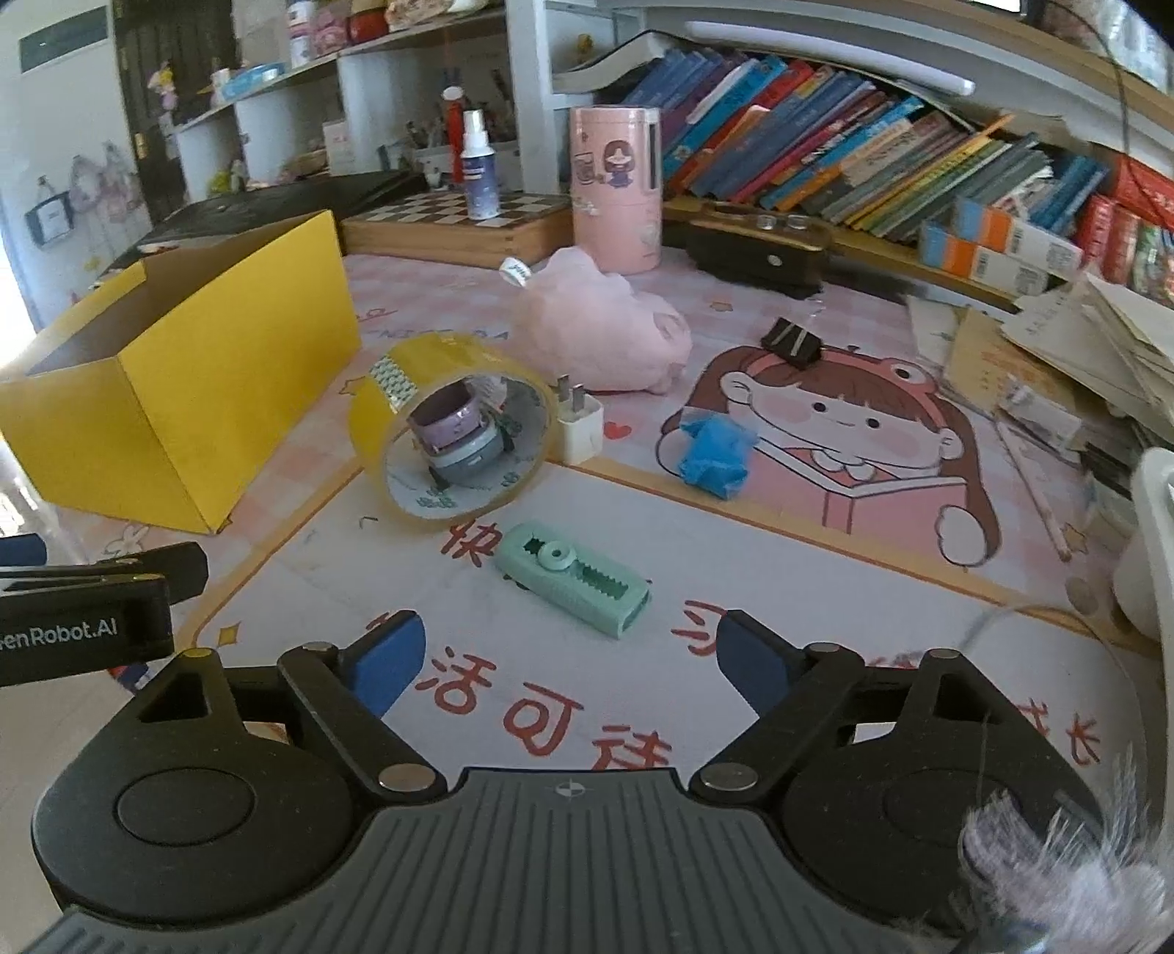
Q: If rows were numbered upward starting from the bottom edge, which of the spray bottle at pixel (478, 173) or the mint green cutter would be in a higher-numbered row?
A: the spray bottle
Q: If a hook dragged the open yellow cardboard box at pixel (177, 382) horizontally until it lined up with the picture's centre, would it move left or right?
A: right
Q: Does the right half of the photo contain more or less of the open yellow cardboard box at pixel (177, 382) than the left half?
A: less
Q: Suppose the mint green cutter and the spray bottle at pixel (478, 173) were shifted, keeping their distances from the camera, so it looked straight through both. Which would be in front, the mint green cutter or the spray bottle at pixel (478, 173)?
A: the mint green cutter
